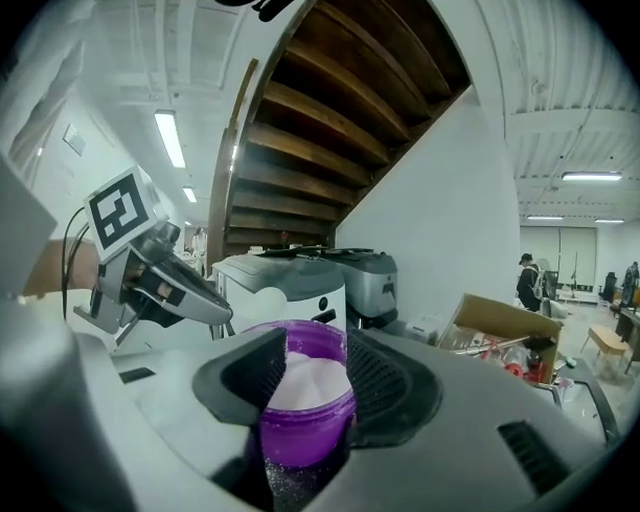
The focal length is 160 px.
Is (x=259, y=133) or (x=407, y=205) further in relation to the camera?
(x=407, y=205)

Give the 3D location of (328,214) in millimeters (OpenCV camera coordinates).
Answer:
(102, -474, 1753)

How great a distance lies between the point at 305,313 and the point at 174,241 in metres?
0.46

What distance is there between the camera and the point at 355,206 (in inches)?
65.58

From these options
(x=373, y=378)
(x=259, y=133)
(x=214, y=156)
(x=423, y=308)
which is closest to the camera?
(x=373, y=378)

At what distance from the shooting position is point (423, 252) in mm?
1109

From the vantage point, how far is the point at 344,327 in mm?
739

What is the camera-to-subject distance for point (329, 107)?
82.5 centimetres

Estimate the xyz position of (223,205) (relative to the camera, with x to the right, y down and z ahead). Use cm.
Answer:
(-91.9, -47.6, 132.1)

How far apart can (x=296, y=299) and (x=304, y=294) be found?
3.6cm

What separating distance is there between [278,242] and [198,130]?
6.107 ft

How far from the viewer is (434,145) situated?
3.105 feet

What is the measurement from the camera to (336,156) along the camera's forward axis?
1170 millimetres

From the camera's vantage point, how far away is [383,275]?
3.385ft

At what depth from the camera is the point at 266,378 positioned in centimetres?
7.2

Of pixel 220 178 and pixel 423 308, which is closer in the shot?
pixel 423 308

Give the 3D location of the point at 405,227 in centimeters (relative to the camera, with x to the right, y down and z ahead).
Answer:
(71.2, -23.3, 122.3)

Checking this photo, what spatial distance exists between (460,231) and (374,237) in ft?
2.44

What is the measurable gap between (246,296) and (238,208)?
1132 mm

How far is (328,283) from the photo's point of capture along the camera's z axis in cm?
62.9

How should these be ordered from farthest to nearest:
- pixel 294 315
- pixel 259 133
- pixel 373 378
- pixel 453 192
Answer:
pixel 453 192, pixel 259 133, pixel 294 315, pixel 373 378

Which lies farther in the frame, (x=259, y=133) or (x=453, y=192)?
(x=453, y=192)

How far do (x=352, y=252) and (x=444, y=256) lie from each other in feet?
2.25
